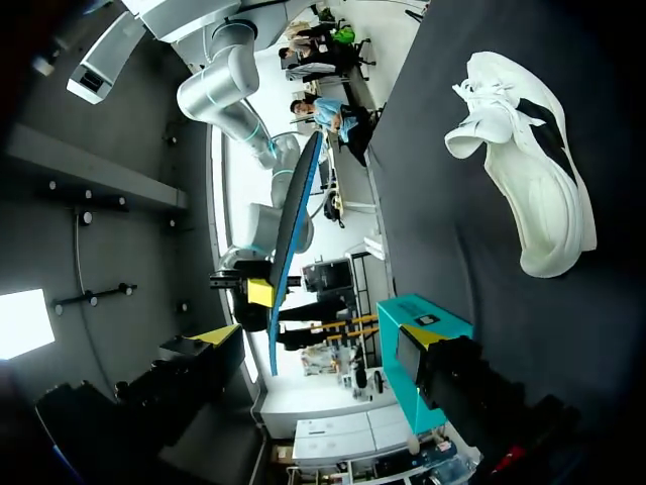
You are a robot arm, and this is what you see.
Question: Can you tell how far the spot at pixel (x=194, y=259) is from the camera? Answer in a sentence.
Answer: The distance from the camera to the spot at pixel (x=194, y=259) is 291 centimetres.

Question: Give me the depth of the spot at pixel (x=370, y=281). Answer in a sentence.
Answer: The range from the camera to the spot at pixel (x=370, y=281) is 324 centimetres.

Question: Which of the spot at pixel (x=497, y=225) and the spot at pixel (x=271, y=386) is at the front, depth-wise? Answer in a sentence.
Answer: Depth-wise, of the spot at pixel (x=497, y=225) and the spot at pixel (x=271, y=386), the nearer is the spot at pixel (x=497, y=225).

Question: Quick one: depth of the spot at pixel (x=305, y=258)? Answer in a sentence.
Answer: The estimated depth of the spot at pixel (x=305, y=258) from the camera is 325 centimetres.

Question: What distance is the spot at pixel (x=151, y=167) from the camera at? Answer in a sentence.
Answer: The camera sees the spot at pixel (x=151, y=167) at a depth of 218 centimetres.

